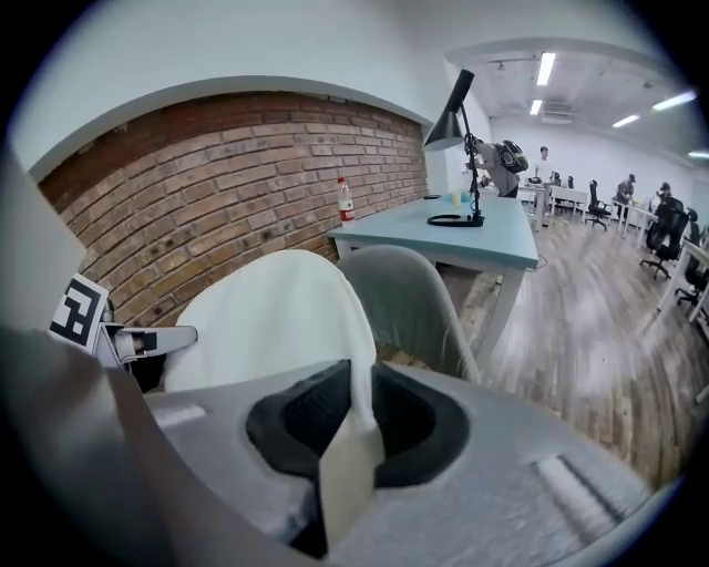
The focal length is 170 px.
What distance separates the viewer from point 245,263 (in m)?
0.58

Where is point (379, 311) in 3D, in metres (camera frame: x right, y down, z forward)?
(0.056, 0.084, 0.413)

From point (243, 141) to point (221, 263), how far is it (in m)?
0.47

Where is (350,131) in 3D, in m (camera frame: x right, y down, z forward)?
(-0.035, -0.803, 0.738)

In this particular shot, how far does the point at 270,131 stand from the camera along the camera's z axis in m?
0.50

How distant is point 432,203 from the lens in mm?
1011

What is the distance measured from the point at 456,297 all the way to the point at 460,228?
97.7 centimetres

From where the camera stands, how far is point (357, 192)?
0.88m

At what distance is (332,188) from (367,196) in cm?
25.0

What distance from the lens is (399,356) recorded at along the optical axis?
0.96 m

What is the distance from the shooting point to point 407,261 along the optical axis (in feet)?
1.11

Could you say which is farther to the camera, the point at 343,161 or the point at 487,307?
the point at 487,307

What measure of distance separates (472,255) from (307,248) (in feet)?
2.14

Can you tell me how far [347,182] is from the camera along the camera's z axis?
0.82 meters

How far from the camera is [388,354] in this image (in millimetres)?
984

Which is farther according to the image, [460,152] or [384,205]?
[460,152]

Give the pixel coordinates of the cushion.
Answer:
(277,317)

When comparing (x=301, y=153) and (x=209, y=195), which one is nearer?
(x=209, y=195)
